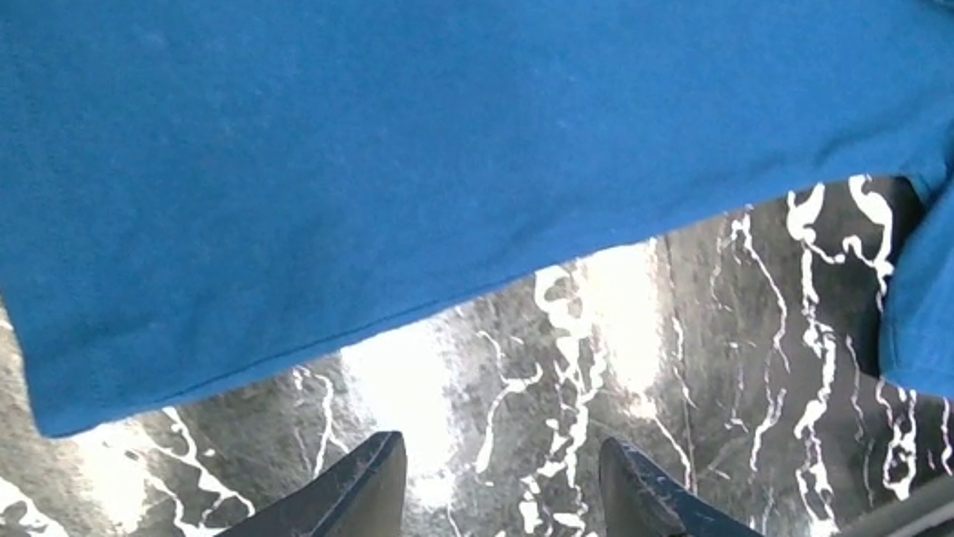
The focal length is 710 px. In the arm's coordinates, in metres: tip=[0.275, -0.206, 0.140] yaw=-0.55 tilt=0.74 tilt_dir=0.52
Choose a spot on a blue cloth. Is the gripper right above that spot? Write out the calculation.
Blue cloth: at (243, 144)
Spot straight below the gripper: (368, 338)
Gap right in the picture ≈ -0.039 m
Gap up in the picture ≈ 0.067 m
Picture right, in the arm's axes = (cos(yaw), sin(yaw)) = (cos(-0.55), sin(-0.55)) = (0.853, -0.523)
Picture up, in the arm's axes = (-sin(yaw), cos(yaw)) = (0.523, 0.853)
Move = gap right × picture right + gap up × picture up = -0.039 × (0.853, -0.523) + 0.067 × (0.523, 0.853) = (0.002, 0.078) m
New position = tip + move = (0.275, -0.206) + (0.002, 0.078) = (0.277, -0.128) m
Distance to move = √(0.002² + 0.078²) = 0.078 m
Lined up (within 0.02 m)? 0.078 ≥ 0.02, so no
